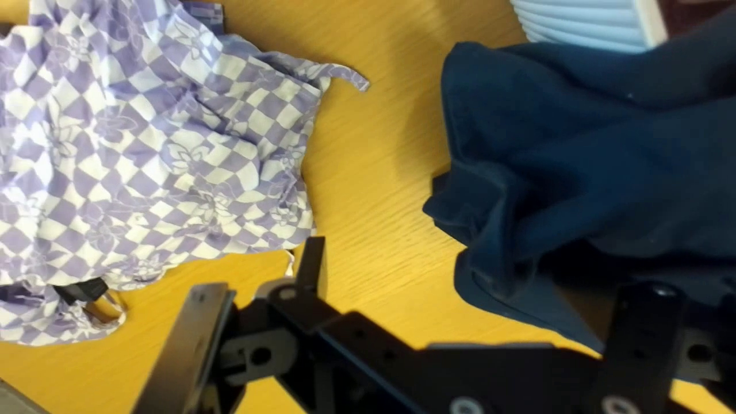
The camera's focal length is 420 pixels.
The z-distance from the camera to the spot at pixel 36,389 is 433 mm.
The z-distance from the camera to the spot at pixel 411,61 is 280 mm.
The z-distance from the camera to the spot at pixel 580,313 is 144 mm.
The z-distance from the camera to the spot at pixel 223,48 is 231 mm.
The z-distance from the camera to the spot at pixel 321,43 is 275 mm.
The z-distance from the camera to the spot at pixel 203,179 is 263 mm.
